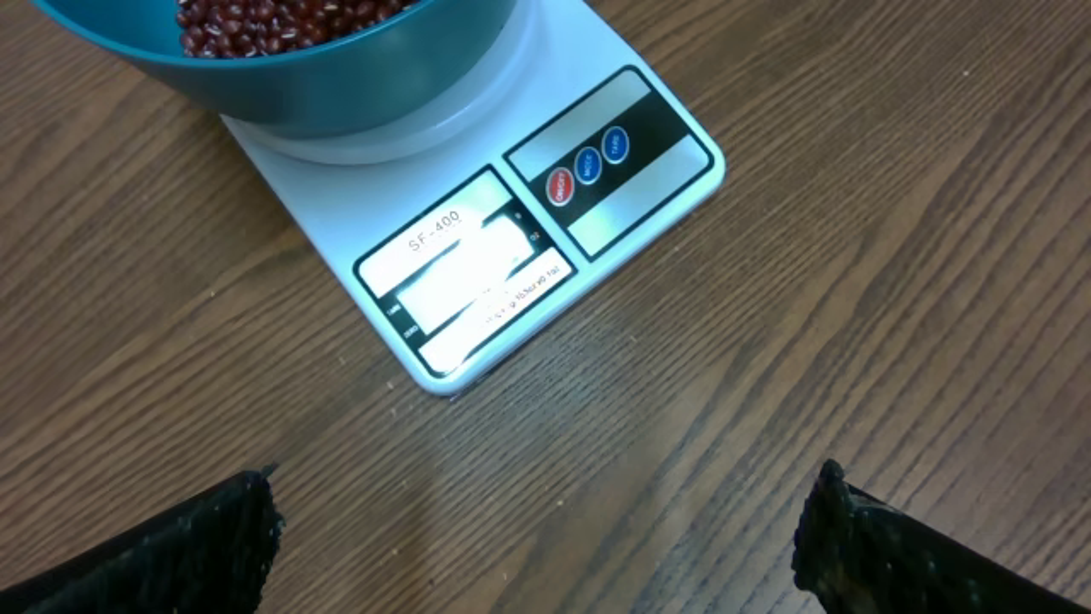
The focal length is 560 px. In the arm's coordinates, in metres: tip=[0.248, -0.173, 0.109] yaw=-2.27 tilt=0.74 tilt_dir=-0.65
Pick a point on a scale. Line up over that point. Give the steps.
Scale: pixel (674, 190)
Going straight down, the gripper lands at: (556, 485)
Error right in the image ≈ 0.047 m
Error up in the image ≈ 0.113 m
Image right, in the arm's axes = (cos(yaw), sin(yaw)) = (cos(-2.27), sin(-2.27)) = (-0.644, -0.765)
Image up, in the arm's axes = (-sin(yaw), cos(yaw)) = (0.765, -0.644)
Move = error right * image right + error up * image up = 0.047 * (-0.644, -0.765) + 0.113 * (0.765, -0.644) = (0.056, -0.109) m
New position = tip + move = (0.248, -0.173) + (0.056, -0.109) = (0.304, -0.282) m
Length of the move = sqrt(0.056^2 + (-0.109)^2) = 0.123 m
Lined up before moving (within 0.02 m)? 0.123 >= 0.02, so no
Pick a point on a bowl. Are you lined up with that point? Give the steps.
Bowl: pixel (367, 92)
Going straight down, the gripper lands at: (556, 485)
Error right in the image ≈ -0.057 m
Error up in the image ≈ 0.116 m
Image right, in the arm's axes = (cos(yaw), sin(yaw)) = (cos(-2.27), sin(-2.27)) = (-0.644, -0.765)
Image up, in the arm's axes = (-sin(yaw), cos(yaw)) = (0.765, -0.644)
Move = error right * image right + error up * image up = -0.057 * (-0.644, -0.765) + 0.116 * (0.765, -0.644) = (0.125, -0.031) m
New position = tip + move = (0.248, -0.173) + (0.125, -0.031) = (0.373, -0.204) m
Length of the move = sqrt(0.125^2 + (-0.031)^2) = 0.129 m
Lined up (within 0.02 m)? 0.129 >= 0.02, so no
